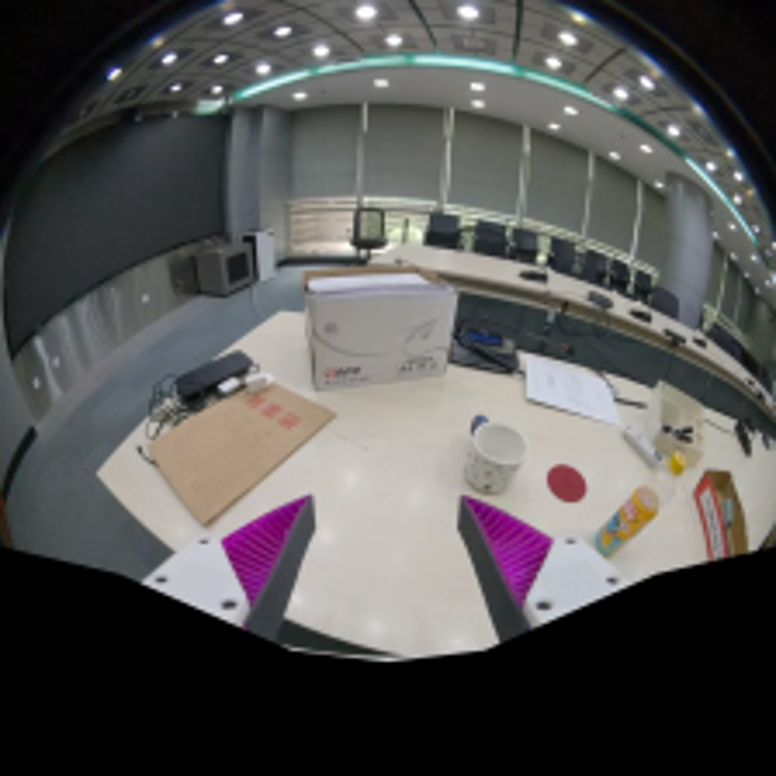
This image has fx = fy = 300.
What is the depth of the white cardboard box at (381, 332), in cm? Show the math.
Actual size ≈ 32.1 cm
Opposite edges: (306, 332), (452, 332)
Size in the image = 452 - 306 = 146 px
Depth = focal length · actual size / size in the image = 300 · 32.1 / 146 = 66.0 cm
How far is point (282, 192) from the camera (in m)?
4.066
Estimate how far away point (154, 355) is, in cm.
231.7
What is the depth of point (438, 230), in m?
4.099
